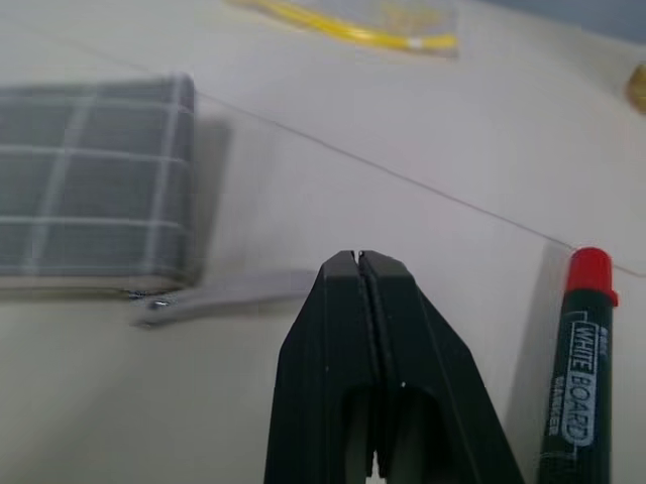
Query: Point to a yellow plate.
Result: yellow plate not found
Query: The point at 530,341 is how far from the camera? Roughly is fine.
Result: 0.17 m
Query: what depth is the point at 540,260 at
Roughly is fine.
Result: 0.20 m
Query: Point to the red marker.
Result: 577,352
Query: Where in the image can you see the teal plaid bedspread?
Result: teal plaid bedspread not found
